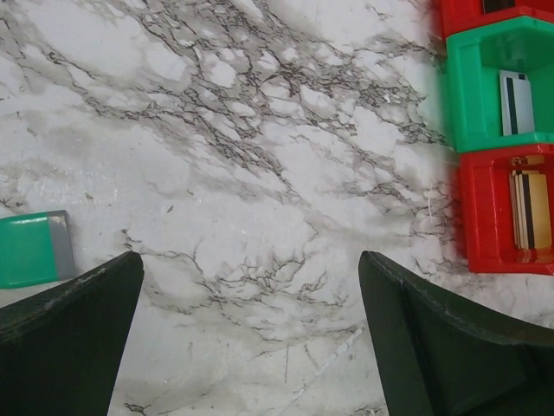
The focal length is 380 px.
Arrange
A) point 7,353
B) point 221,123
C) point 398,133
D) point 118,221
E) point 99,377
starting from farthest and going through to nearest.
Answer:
point 398,133 > point 221,123 > point 118,221 > point 99,377 > point 7,353

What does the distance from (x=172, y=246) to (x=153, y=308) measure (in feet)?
0.150

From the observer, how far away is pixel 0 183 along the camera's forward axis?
23.1 centimetres

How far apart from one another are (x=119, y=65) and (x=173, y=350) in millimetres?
210

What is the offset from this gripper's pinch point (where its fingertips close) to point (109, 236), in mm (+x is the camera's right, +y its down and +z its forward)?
(-106, -1, 108)

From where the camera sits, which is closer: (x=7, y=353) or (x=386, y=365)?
(x=7, y=353)

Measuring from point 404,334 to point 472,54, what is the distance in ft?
1.198

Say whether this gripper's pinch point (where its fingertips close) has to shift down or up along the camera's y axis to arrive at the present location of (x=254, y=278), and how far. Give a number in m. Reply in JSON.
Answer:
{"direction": "down", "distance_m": 0.036}

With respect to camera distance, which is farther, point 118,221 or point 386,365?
point 118,221

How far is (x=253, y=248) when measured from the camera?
0.302 meters

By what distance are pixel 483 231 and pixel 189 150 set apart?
290 mm

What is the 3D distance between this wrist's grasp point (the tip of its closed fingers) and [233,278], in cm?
15.0

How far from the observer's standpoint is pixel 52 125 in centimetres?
24.6

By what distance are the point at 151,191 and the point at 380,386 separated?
26.9 cm

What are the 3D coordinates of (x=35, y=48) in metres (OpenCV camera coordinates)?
(-0.161, -0.106, 0.246)

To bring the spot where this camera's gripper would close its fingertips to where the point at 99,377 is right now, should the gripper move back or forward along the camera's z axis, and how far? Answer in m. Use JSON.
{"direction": "back", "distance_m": 0.040}

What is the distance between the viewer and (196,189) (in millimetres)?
286

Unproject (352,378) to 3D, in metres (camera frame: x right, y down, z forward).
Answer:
(0.068, 0.152, 0.334)

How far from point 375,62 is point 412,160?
0.344 feet

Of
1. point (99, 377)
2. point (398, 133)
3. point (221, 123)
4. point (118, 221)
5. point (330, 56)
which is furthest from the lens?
point (398, 133)

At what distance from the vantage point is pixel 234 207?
11.74 inches

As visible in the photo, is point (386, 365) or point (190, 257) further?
point (190, 257)

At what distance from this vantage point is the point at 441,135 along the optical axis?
1.337 ft

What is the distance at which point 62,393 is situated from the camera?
89 millimetres

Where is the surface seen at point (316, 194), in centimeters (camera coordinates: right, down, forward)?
(3.4, -1.2, 33.2)

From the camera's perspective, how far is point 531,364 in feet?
0.180

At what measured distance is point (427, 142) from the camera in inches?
15.63
